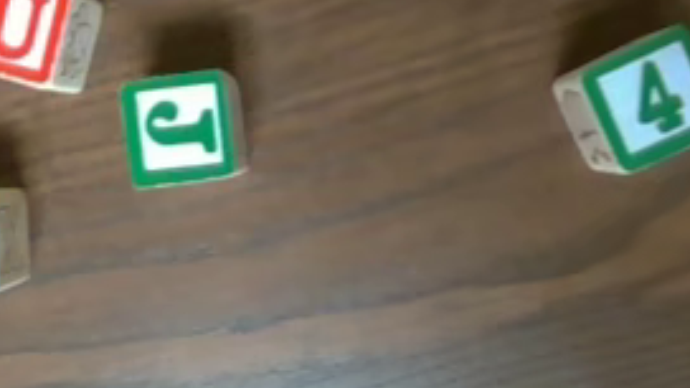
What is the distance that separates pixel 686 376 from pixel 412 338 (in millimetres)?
83

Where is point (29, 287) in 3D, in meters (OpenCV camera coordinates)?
(-0.104, 0.031, 0.260)

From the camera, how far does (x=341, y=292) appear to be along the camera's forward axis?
0.260 metres

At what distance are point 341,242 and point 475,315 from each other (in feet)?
0.155

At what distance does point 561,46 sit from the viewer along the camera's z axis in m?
0.256

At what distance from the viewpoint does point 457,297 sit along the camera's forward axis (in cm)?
26.0

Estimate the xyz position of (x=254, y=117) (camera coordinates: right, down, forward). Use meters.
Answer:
(-0.029, -0.023, 0.257)

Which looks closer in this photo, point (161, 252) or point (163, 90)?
point (163, 90)

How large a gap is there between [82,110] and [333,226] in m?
0.088

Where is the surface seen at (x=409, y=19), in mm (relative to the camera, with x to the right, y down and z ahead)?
(18, -52, 255)

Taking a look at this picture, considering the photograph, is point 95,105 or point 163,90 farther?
point 95,105

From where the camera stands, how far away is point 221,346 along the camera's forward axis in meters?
0.261

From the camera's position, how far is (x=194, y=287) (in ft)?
0.853

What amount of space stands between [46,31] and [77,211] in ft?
0.201

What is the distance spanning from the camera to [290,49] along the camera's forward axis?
25.6cm

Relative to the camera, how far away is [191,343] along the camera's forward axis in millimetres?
261

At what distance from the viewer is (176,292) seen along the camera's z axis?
0.854ft

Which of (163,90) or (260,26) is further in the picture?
(260,26)

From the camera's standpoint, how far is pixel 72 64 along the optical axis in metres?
0.239

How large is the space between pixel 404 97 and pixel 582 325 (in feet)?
0.291

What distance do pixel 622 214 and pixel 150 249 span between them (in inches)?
5.72
